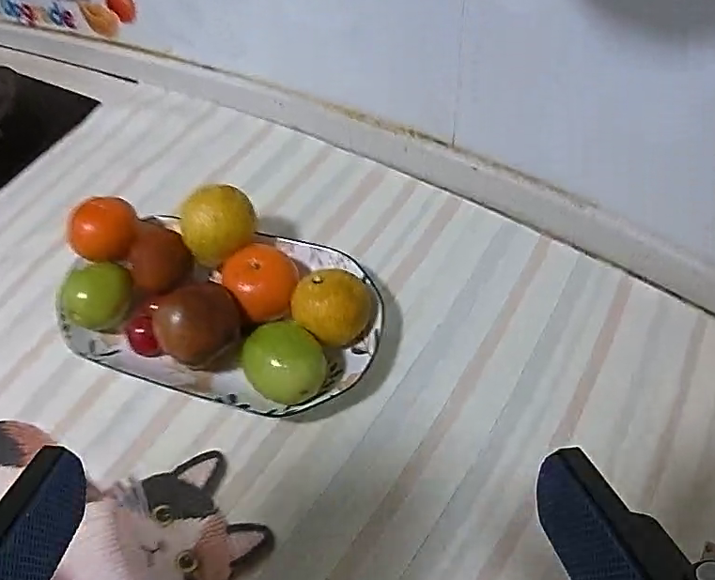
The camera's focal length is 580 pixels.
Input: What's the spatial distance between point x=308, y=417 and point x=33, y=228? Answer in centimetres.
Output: 36.2 cm.
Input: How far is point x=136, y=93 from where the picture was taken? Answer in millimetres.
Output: 676 mm.
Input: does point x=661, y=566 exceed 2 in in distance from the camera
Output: Yes.
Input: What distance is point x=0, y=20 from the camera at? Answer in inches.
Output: 31.0 in.
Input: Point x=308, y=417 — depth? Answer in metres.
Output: 0.420 m.
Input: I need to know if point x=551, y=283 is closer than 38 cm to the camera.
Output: No.
